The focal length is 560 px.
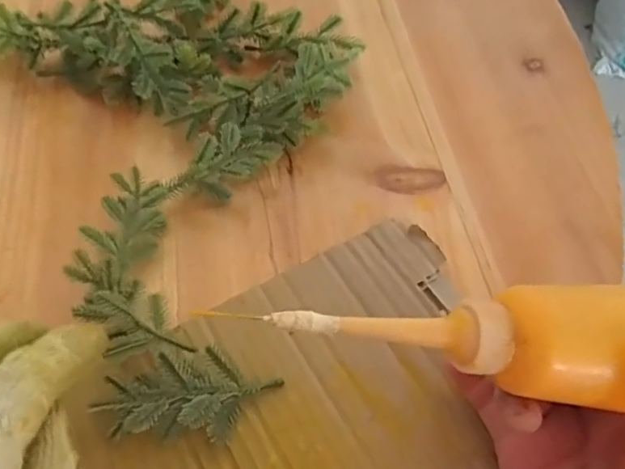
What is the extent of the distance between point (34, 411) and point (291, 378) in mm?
135

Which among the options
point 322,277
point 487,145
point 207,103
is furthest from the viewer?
point 487,145

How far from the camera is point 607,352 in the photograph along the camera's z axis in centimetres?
22.9

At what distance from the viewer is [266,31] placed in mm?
437

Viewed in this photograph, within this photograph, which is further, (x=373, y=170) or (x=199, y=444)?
(x=373, y=170)

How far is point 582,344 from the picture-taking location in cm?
22.9

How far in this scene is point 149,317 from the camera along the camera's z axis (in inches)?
11.57

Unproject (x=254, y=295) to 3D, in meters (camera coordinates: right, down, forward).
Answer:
(-0.034, 0.035, 0.322)

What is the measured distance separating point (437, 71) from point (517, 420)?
0.994 ft

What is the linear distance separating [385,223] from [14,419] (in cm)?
23.4

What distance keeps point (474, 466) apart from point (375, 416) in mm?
53

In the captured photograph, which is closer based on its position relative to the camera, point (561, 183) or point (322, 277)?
point (322, 277)

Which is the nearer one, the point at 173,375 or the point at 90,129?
the point at 173,375

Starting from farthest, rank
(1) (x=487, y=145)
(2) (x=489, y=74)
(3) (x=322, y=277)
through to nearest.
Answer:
(2) (x=489, y=74), (1) (x=487, y=145), (3) (x=322, y=277)

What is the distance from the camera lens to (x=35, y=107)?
39.6 cm

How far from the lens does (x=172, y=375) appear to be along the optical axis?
0.274 m

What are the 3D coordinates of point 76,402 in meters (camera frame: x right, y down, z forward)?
(-0.118, 0.084, 0.274)

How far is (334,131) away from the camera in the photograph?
411 millimetres

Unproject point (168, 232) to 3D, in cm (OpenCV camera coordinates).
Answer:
(-9.1, -0.1, 34.9)

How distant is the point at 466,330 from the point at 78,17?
0.356 meters

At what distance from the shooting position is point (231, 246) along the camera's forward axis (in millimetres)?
349

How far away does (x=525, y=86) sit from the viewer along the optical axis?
1.486ft

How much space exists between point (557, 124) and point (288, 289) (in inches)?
9.91
